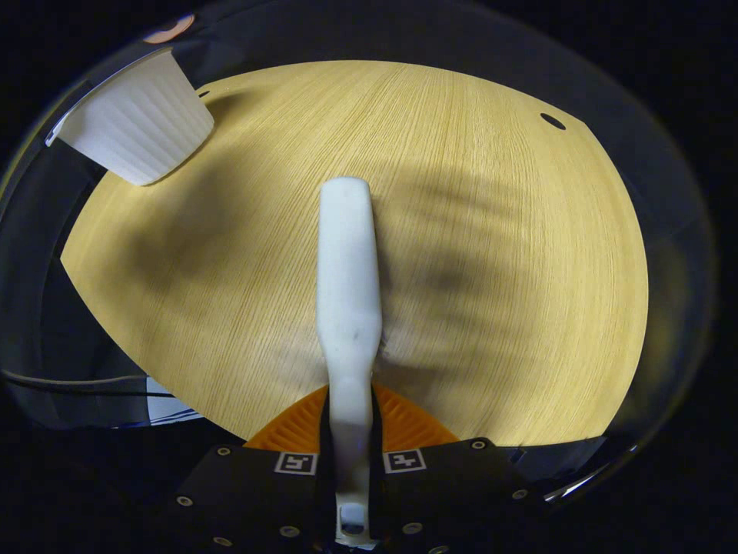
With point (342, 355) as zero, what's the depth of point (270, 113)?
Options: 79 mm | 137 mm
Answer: 137 mm
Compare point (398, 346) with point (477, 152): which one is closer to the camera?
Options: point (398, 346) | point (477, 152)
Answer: point (398, 346)
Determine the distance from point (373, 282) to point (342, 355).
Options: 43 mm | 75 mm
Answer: 43 mm
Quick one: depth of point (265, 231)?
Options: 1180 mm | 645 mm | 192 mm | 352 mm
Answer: 192 mm
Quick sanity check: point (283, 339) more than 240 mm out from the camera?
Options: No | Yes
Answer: No
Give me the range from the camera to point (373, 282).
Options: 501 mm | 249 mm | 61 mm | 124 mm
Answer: 124 mm
